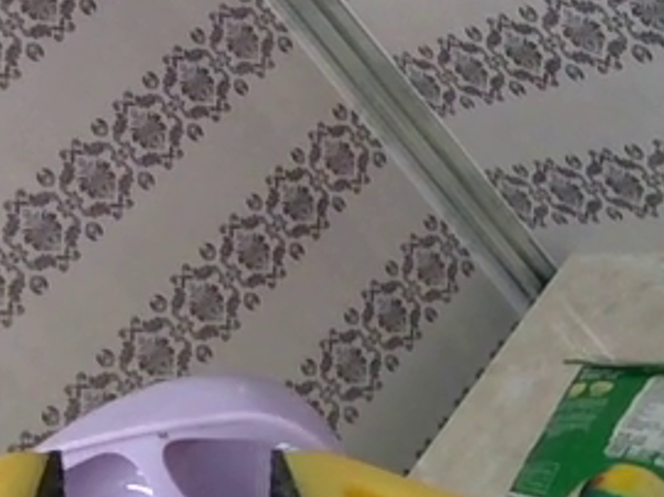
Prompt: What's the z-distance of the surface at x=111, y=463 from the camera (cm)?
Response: About 11.5 cm.

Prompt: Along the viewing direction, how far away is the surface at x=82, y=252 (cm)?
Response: Its depth is about 73.7 cm.

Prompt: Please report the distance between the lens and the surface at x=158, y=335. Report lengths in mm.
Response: Roughly 768 mm.

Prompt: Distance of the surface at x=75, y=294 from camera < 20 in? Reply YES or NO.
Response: NO

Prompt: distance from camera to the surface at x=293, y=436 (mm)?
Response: Looks like 113 mm.

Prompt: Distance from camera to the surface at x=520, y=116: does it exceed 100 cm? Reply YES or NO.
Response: NO

